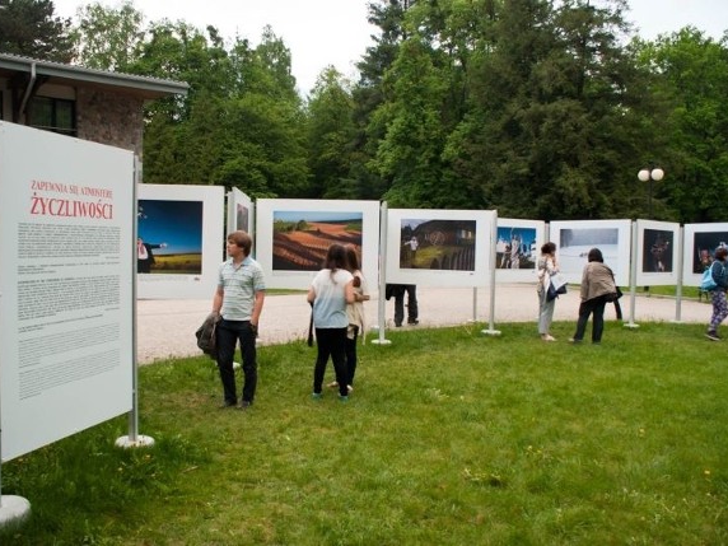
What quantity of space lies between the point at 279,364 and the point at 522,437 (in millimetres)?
4313

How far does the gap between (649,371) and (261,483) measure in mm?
6570

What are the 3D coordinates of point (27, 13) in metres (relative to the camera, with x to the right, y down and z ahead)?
(-20.49, -15.80, 41.62)

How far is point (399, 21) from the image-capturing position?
51.5 metres

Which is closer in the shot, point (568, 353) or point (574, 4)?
point (568, 353)

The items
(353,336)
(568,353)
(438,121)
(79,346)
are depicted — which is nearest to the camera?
(79,346)

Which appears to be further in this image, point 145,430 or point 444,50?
point 444,50

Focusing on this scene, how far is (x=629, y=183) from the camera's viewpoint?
3893 centimetres

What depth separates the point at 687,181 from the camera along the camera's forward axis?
44533 mm

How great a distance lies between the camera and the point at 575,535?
14.5ft

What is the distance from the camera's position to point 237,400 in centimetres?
769

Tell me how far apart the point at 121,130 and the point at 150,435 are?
23.9m

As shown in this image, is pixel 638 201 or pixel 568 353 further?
pixel 638 201

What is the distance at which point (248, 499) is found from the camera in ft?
16.2

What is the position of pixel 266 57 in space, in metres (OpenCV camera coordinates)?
(-9.09, -20.07, 64.31)

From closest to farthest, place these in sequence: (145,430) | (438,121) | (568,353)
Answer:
(145,430)
(568,353)
(438,121)

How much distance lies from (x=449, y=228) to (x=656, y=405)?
5.78 m

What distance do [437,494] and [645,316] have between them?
14.4m

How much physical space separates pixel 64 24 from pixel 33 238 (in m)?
46.5

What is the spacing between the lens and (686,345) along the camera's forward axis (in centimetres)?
1231

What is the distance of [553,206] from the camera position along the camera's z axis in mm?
37895

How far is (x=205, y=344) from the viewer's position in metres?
7.57

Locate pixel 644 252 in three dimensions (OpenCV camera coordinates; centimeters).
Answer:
(622, -45, 1547)
